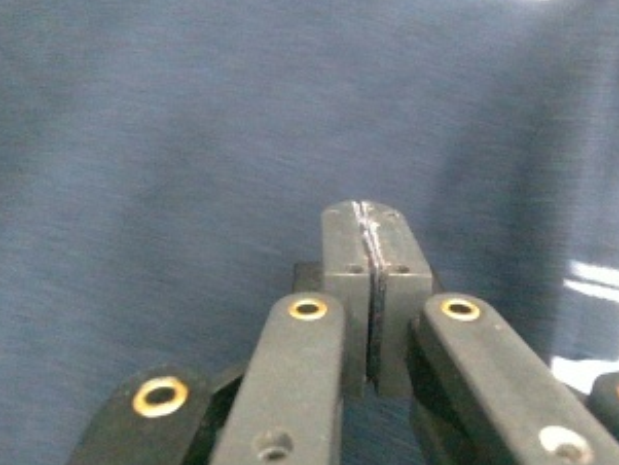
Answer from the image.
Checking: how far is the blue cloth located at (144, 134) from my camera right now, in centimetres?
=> ~14.6 cm
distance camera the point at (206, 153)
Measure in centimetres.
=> ~14.6 cm
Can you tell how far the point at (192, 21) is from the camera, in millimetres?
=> ~174 mm
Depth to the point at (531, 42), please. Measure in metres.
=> ~0.174 m
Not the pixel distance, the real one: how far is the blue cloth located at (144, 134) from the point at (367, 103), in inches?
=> ~3.1 in
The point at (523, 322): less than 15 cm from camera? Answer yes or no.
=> yes
